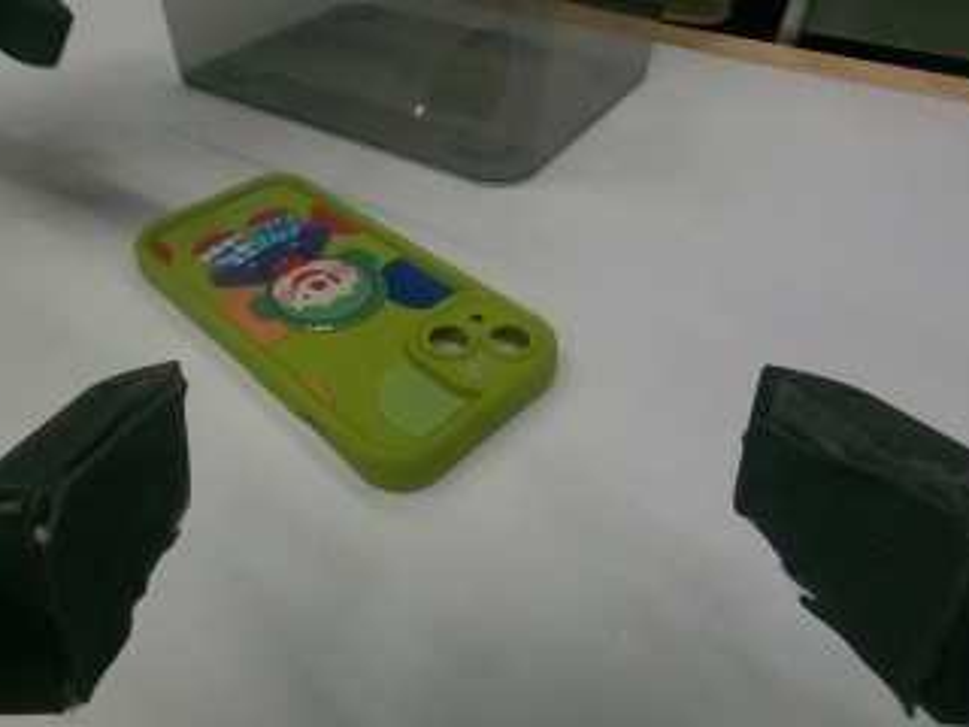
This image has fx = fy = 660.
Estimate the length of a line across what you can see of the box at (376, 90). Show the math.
Real span ~ 22.1 cm
Edge pixels: (210, 90), (628, 90)
Apparent span = 628 - 210 = 418 px
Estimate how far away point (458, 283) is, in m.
0.22
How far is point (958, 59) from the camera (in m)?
1.32
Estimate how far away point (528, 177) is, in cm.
28.9
